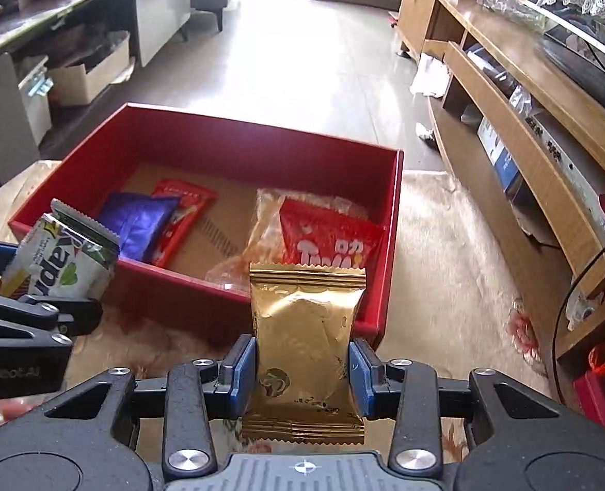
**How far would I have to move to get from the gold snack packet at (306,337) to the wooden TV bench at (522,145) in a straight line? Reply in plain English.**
I get 51.0 centimeters.

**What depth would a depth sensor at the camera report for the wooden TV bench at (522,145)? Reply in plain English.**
About 48.7 centimeters.

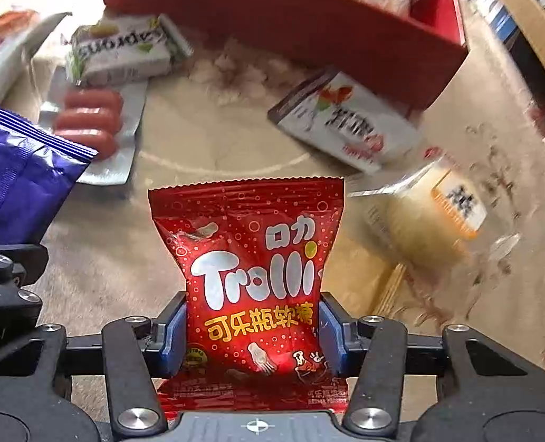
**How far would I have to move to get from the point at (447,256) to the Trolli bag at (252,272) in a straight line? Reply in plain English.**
I get 11.5 centimeters.

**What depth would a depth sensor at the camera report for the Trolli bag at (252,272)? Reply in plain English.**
About 13.4 centimeters.

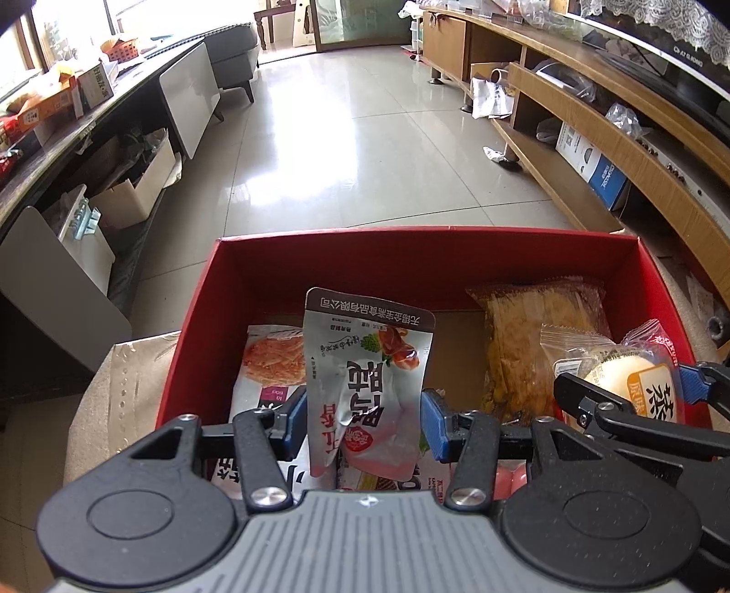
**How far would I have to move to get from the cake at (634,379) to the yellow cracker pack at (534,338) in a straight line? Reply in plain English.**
I get 6.7 centimeters.

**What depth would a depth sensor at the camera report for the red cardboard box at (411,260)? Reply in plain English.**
About 19.3 centimeters.

